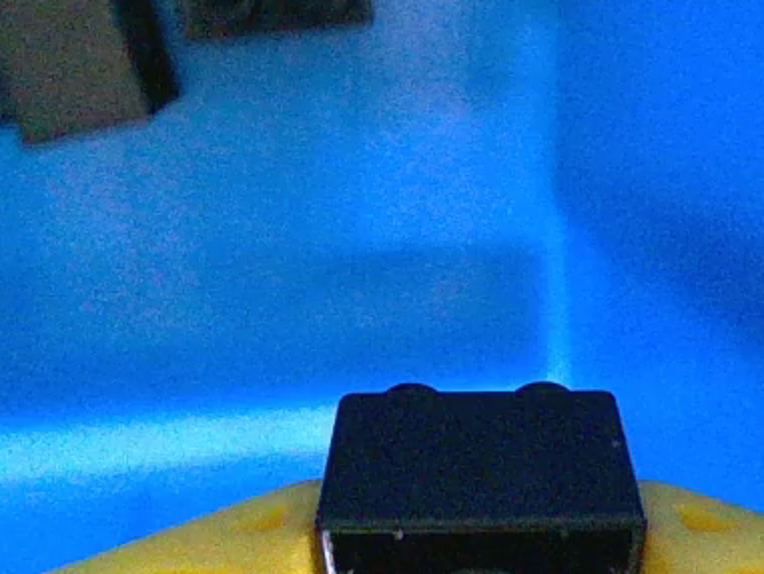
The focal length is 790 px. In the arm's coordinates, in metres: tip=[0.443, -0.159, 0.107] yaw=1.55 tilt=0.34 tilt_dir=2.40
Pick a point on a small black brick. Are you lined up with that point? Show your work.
Small black brick: pixel (478, 464)
Spot straight below the gripper: (478, 523)
Gap right in the image ≈ -0.002 m
Gap up in the image ≈ 0.014 m
Image right, in the arm's axes = (cos(yaw), sin(yaw)) = (cos(1.55), sin(1.55)) = (0.021, 1.000)
Image up, in the arm's axes = (-sin(yaw), cos(yaw)) = (-1.000, 0.021)
Move = gap right × image right + gap up × image up = -0.002 × (0.021, 1.000) + 0.014 × (-1.000, 0.021) = (-0.014, -0.002) m
Goal = tip + move = (0.443, -0.159) + (-0.014, -0.002) = (0.429, -0.161) m
Distance to move = √((-0.014)² + (-0.002)²) = 0.014 m
Lined up (within 0.02 m)? 0.014 < 0.02, so yes
